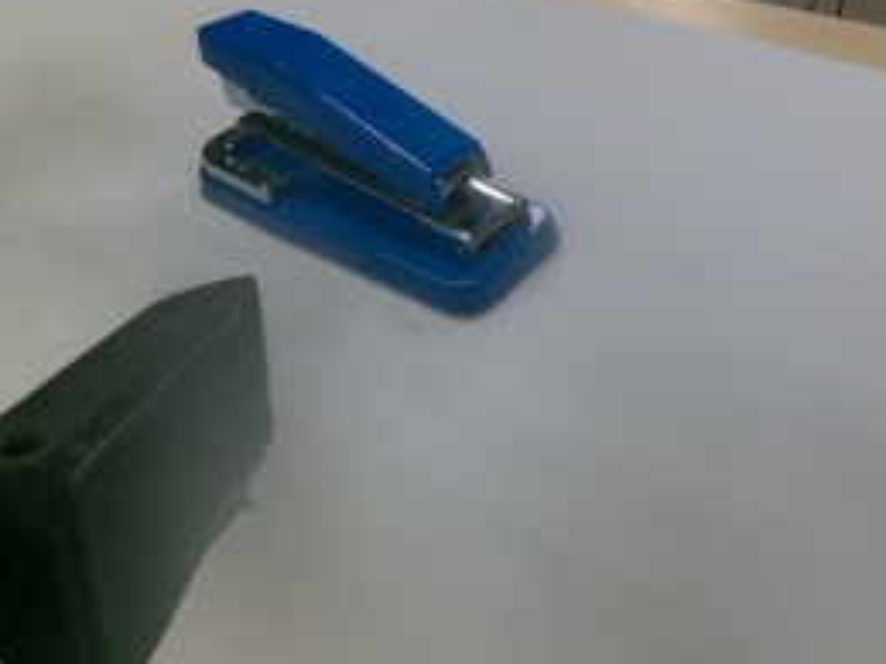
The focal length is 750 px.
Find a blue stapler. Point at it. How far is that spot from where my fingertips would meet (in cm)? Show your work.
Where the fingertips would meet: at (611, 295), depth ≈ 11.2 cm
Blue stapler: at (340, 166), depth ≈ 23.9 cm
Ahead = object depth - fingertip depth = 23.9 - 11.2 = 12.7 cm
Right of the fingertips ≈ -7.7 cm
Down from the fingertips ≈ -3.4 cm
Distance = sqrt(ahead^2 + right^2 + down^2) = sqrt(12.7^2 + (-7.7)^2 + (-3.4)^2) = 15.2 cm
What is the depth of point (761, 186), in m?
0.262
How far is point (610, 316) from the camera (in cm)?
21.4
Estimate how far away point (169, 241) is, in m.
0.250
